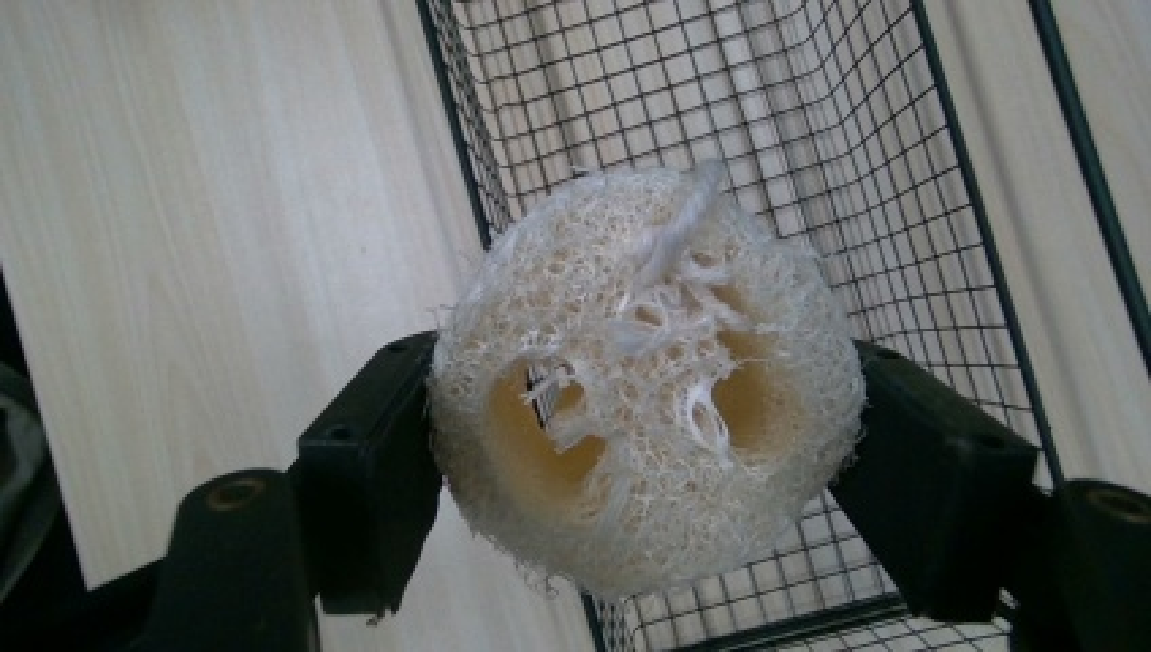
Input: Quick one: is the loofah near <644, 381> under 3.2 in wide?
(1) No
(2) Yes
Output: 2
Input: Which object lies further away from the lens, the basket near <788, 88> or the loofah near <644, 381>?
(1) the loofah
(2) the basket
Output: 2
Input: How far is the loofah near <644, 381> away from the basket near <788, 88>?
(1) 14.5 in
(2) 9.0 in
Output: 2
